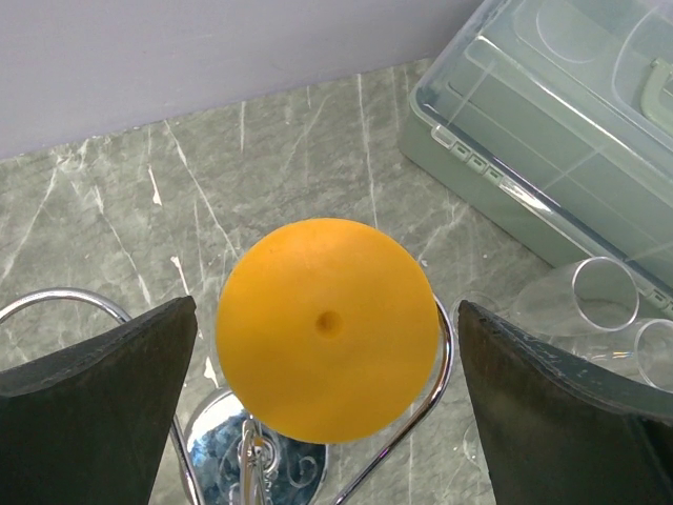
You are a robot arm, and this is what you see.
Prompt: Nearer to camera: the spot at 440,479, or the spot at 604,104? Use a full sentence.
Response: In this photo, of the spot at 440,479 and the spot at 604,104, the one closer to the camera is the spot at 604,104.

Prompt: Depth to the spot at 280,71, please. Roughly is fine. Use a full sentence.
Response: The spot at 280,71 appears at a camera distance of 52 cm.

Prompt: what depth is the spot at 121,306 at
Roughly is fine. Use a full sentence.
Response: From where the picture was taken, the spot at 121,306 is about 47 cm away.

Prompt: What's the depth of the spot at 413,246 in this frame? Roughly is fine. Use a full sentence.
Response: The depth at the spot at 413,246 is 53 cm.

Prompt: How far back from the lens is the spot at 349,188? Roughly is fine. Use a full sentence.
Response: The spot at 349,188 appears at a camera distance of 53 cm.

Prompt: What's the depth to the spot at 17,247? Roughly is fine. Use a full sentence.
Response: From where the picture was taken, the spot at 17,247 is about 47 cm away.

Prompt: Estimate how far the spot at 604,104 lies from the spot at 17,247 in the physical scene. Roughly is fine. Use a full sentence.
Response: Between the spot at 17,247 and the spot at 604,104, the distance is 56 cm.

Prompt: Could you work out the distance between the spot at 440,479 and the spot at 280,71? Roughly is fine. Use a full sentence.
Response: Measured point to point, the spot at 440,479 and the spot at 280,71 are 48 cm apart.

